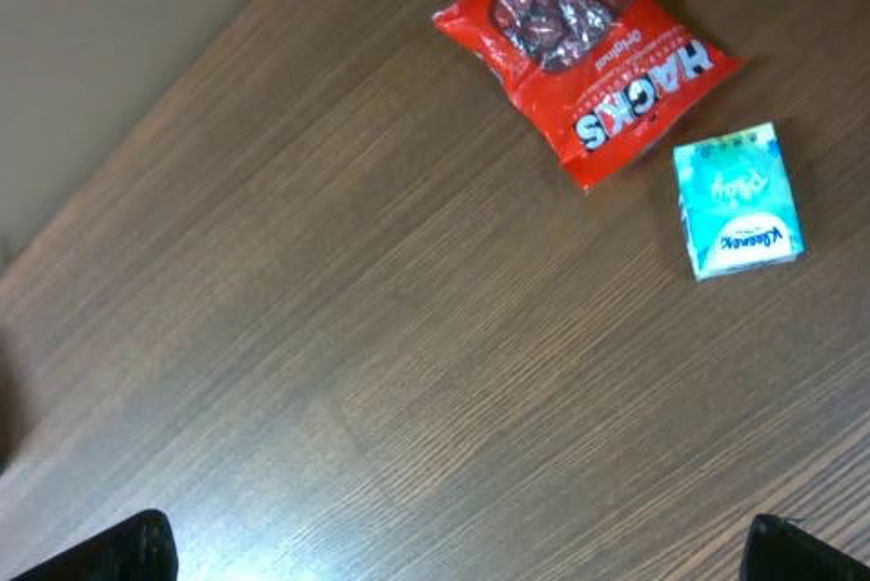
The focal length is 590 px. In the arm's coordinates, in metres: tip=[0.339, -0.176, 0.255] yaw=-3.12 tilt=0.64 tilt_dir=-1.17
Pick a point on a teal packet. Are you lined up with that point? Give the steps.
Teal packet: pixel (741, 223)
Spot straight below the gripper: (578, 452)
Offset right in the image ≈ 0.091 m
Offset up in the image ≈ 0.123 m
Image right, in the arm's axes = (cos(yaw), sin(yaw)) = (cos(-3.12), sin(-3.12)) = (-1.000, -0.022)
Image up, in the arm's axes = (-sin(yaw), cos(yaw)) = (0.022, -1.000)
Move = offset right × image right + offset up × image up = 0.091 × (-1.000, -0.022) + 0.123 × (0.022, -1.000) = (-0.088, -0.125) m
Goal = tip + move = (0.339, -0.176) + (-0.088, -0.125) = (0.251, -0.301) m
Distance to move = √((-0.088)² + (-0.125)²) = 0.153 m
Lined up (within 0.02 m)? 0.153 ≥ 0.02, so no
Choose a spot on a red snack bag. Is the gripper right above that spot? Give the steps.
Red snack bag: pixel (603, 68)
Spot straight below the gripper: (578, 452)
Offset right in the image ≈ 0.022 m
Offset up in the image ≈ 0.224 m
Image right, in the arm's axes = (cos(yaw), sin(yaw)) = (cos(-3.12), sin(-3.12)) = (-1.000, -0.022)
Image up, in the arm's axes = (-sin(yaw), cos(yaw)) = (0.022, -1.000)
Move = offset right × image right + offset up × image up = 0.022 × (-1.000, -0.022) + 0.224 × (0.022, -1.000) = (-0.017, -0.224) m
Goal = tip + move = (0.339, -0.176) + (-0.017, -0.224) = (0.322, -0.400) m
Distance to move = √((-0.017)² + (-0.224)²) = 0.225 m
Lined up (within 0.02 m)? 0.225 ≥ 0.02, so no
